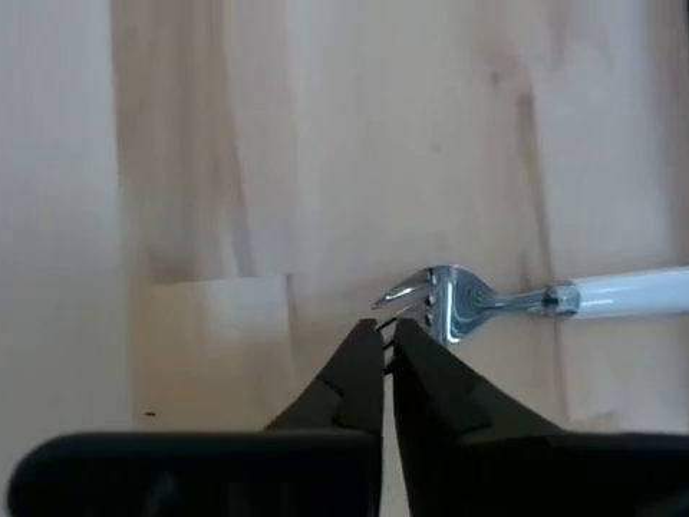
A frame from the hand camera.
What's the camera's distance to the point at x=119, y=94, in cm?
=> 10.9 cm.
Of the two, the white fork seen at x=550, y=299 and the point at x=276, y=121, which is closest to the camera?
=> The point at x=276, y=121.
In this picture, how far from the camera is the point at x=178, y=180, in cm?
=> 11.2 cm.
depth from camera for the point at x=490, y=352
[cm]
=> 14.2 cm.
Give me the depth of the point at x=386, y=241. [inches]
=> 5.2 in.
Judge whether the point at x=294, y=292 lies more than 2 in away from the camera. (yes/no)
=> Yes.
